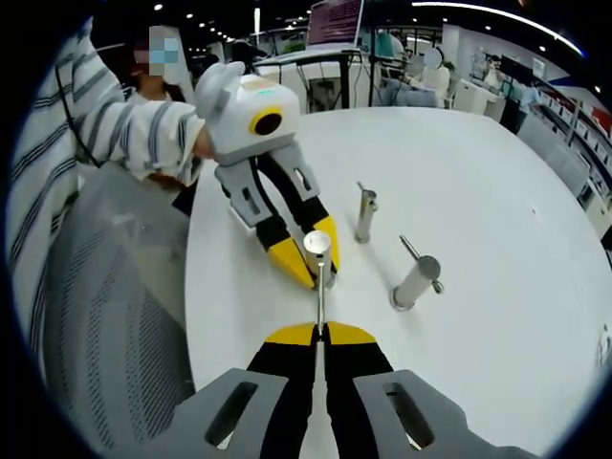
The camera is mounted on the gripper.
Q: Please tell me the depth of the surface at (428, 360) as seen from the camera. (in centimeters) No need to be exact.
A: 13 cm
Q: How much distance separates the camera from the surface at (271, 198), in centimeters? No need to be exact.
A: 27 cm
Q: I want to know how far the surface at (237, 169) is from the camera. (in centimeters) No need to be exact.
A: 16 cm
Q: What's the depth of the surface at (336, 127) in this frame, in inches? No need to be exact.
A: 16 in
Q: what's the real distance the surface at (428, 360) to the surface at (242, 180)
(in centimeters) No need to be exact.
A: 23 cm
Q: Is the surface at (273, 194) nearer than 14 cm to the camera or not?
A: no
